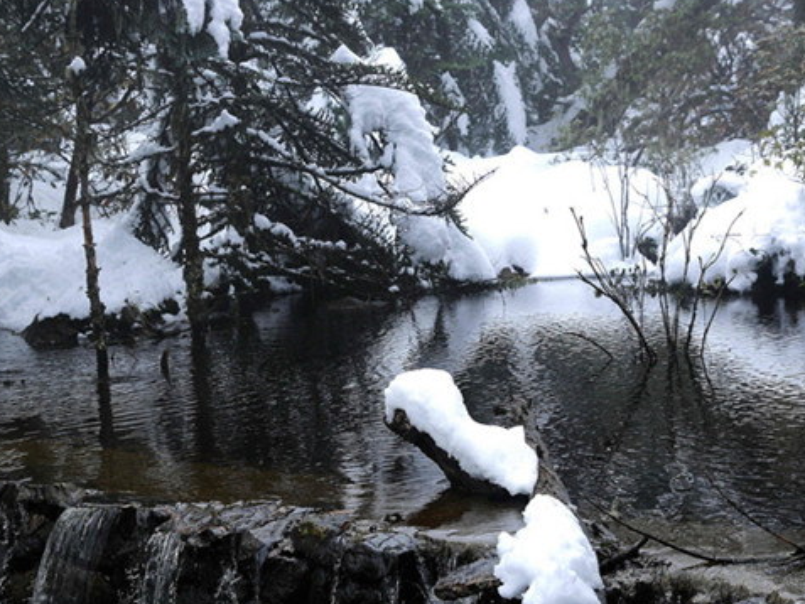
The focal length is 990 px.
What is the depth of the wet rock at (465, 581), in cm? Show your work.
Edge pixels: (432, 588), (496, 564)
Physical size ~ 33.5 cm
Size in the image = sqrt((496 - 432)**2 + (588 - 564)**2) = 68 px
Distance = focal length * physical size / size in the image = 990 * 33.5 / 68 = 487.7 cm
